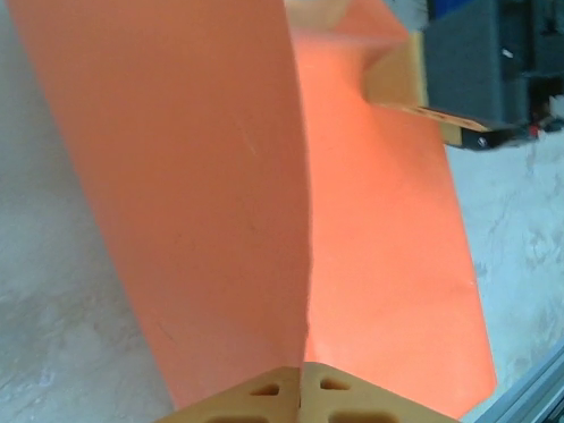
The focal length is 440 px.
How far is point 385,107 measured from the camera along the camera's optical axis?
0.748 feet

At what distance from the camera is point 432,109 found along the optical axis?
0.207 meters

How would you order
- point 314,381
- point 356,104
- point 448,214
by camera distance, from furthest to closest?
1. point 448,214
2. point 356,104
3. point 314,381

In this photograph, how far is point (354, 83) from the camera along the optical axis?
229 mm

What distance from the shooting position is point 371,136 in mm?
232

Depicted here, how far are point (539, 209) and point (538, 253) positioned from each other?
0.052 m

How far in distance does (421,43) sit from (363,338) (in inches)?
5.59

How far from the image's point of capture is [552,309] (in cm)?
48.7

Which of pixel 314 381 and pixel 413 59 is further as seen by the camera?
pixel 413 59

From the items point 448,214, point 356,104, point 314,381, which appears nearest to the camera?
point 314,381

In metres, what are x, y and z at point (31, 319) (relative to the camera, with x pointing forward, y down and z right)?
(0.194, 0.047, -0.110)

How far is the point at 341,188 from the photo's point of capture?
0.215 m

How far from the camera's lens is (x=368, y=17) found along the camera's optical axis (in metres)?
0.293

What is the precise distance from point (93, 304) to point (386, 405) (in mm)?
175

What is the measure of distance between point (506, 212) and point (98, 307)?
40.1 cm

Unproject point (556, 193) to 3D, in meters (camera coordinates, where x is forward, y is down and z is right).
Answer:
(0.525, -0.022, 0.334)

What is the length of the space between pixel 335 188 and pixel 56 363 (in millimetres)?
150

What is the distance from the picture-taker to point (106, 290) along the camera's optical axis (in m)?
0.214

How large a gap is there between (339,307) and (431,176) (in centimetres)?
10.4

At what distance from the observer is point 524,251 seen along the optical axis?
0.463m

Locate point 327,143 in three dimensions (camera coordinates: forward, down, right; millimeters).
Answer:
(213, -33, 22)

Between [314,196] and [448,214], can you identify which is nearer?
[314,196]

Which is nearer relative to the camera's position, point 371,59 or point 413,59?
point 413,59
